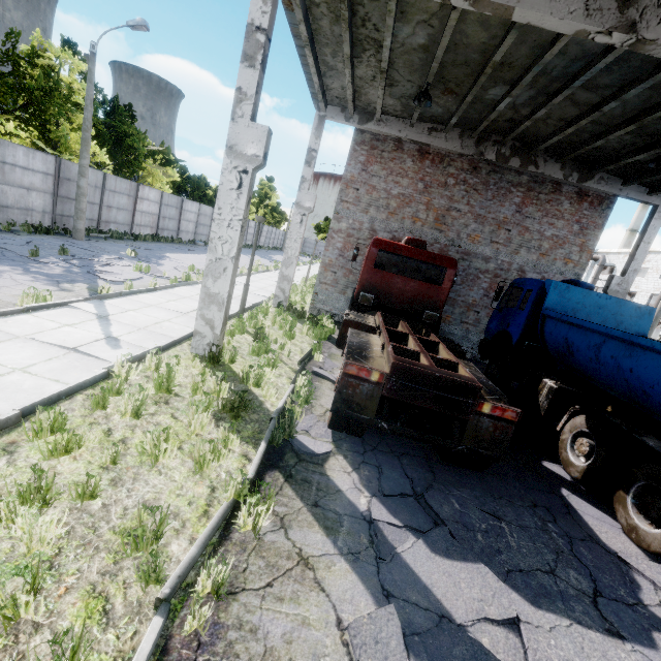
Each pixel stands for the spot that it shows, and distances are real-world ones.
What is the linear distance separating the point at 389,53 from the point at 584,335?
8.30 meters

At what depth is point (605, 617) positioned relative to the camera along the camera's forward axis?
11.9 feet

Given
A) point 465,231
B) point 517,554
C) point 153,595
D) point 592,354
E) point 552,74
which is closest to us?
point 153,595

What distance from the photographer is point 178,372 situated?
19.8ft

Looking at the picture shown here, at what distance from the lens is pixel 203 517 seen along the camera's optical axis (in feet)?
11.5

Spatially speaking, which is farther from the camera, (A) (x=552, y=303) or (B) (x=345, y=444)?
(A) (x=552, y=303)

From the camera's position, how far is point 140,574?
8.97 ft

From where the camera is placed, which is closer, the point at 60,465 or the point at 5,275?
the point at 60,465

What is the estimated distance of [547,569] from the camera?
4.07 metres

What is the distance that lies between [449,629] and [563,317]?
7.39m

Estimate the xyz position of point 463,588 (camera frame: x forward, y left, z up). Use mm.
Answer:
(3459, -1389, -2697)

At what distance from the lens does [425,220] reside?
44.8 feet

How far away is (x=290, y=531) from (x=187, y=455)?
1.68 m

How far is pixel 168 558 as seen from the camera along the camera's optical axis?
3.00 m

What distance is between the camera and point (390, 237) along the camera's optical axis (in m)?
13.9

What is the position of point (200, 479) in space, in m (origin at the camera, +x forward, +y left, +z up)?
(3.98, 1.56, -1.80)

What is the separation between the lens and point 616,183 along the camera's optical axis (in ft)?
39.7

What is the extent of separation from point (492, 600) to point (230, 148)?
7873 mm

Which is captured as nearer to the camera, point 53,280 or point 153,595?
point 153,595

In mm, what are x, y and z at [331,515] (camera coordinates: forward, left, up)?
(3975, -6, -2230)

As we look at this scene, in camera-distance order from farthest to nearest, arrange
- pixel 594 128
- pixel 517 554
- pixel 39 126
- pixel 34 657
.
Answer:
pixel 39 126 → pixel 594 128 → pixel 517 554 → pixel 34 657

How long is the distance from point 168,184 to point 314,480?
3710 cm

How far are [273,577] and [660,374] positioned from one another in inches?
259
